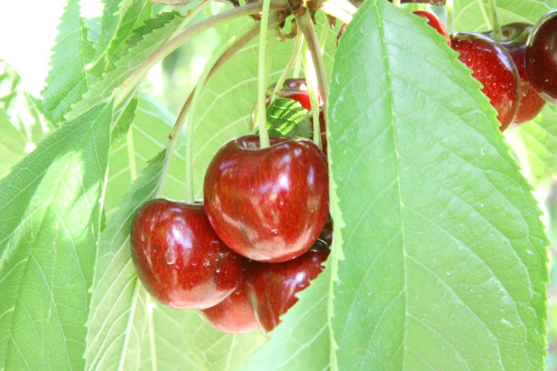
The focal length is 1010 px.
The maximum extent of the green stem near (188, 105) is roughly 0.043 metres.
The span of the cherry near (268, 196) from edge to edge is 0.024 metres.
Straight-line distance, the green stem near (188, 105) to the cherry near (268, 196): 0.041 metres.
